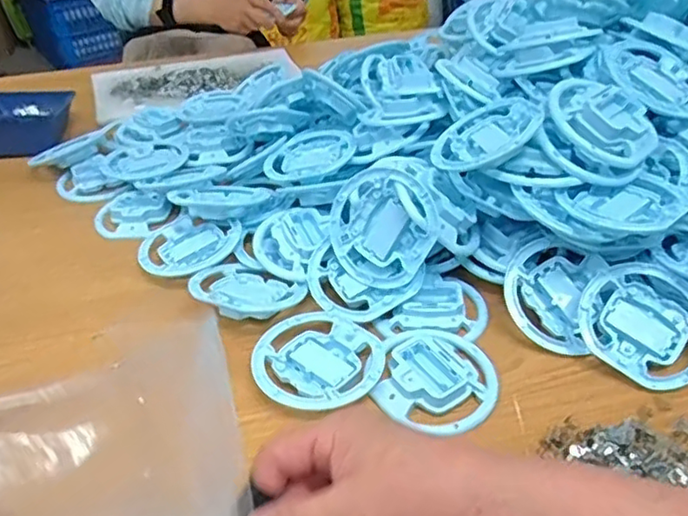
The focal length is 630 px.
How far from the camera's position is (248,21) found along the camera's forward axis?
45.76 inches

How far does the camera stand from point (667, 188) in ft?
1.838

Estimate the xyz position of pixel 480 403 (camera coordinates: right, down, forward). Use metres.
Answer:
(0.108, 0.114, 0.498)

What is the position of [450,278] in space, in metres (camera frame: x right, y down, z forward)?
(0.101, 0.019, 0.602)

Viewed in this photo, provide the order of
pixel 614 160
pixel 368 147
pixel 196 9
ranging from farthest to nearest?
pixel 196 9
pixel 368 147
pixel 614 160

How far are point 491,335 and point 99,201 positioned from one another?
19.53 inches

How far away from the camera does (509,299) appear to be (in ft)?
1.837

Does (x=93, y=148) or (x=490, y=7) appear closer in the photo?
(x=490, y=7)

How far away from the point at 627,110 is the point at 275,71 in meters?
0.545

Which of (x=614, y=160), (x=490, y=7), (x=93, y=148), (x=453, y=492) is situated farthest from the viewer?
(x=93, y=148)

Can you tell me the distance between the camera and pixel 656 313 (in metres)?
0.539

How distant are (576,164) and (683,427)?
230 millimetres

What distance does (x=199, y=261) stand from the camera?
0.641m

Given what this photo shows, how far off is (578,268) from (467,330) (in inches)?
4.54

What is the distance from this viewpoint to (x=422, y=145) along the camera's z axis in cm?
65.3

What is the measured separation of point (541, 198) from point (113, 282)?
420mm

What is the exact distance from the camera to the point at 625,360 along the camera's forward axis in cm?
52.3

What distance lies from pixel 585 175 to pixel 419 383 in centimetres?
23.7

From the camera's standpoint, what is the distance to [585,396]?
502 mm

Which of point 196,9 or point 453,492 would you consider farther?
point 196,9

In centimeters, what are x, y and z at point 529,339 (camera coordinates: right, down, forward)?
(16.0, 7.0, 54.8)

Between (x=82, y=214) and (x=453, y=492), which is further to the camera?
(x=82, y=214)

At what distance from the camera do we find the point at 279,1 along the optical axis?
4.018 feet
